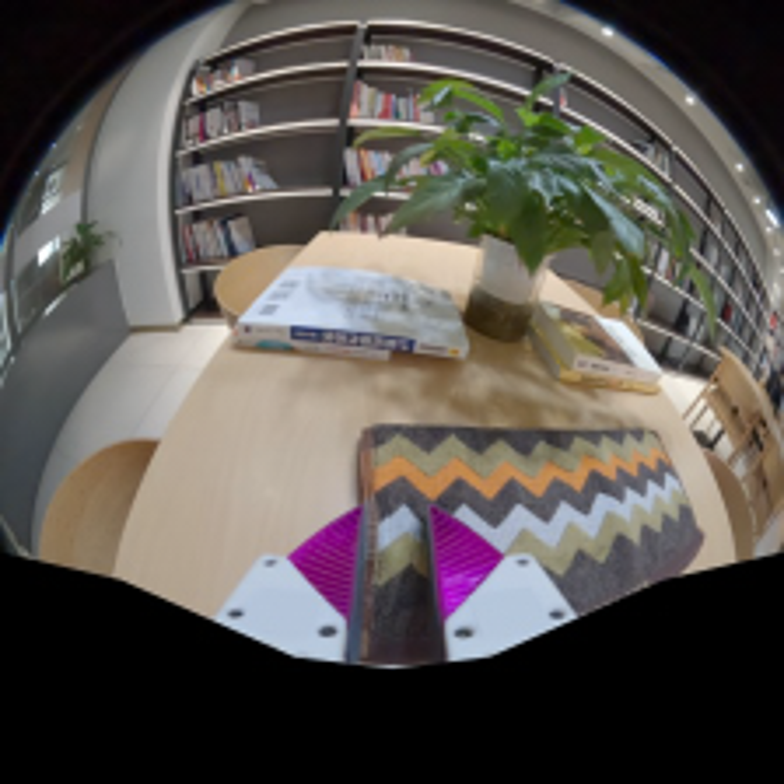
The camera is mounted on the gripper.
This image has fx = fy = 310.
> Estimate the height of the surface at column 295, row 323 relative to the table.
~0.036 m
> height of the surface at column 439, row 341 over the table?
~0.032 m
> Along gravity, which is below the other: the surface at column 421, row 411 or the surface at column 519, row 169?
the surface at column 421, row 411
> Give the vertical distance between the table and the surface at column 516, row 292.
~0.071 m
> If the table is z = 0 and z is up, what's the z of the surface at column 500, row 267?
~0.098 m
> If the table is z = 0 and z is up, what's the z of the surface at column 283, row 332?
~0.027 m
